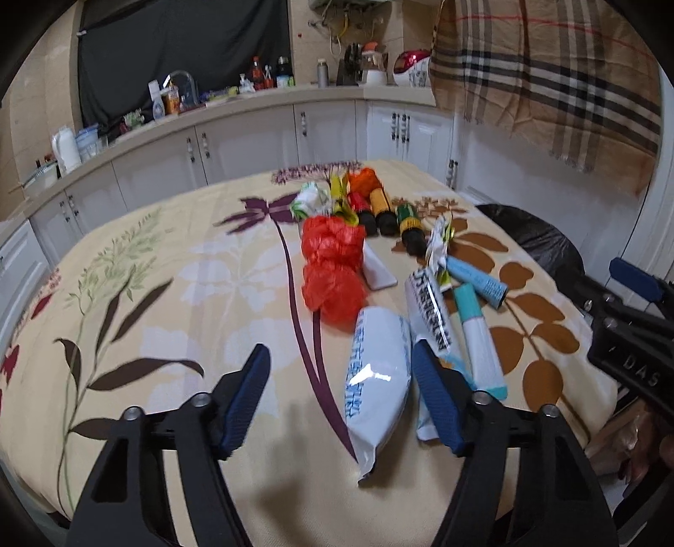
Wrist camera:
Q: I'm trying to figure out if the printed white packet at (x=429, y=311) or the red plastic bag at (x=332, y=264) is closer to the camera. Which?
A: printed white packet
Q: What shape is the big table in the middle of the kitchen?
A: The table looks round or oval, with a curved edge.
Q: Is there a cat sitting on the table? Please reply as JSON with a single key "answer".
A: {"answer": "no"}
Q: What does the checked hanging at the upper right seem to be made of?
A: It seems to be made of woven fabric.
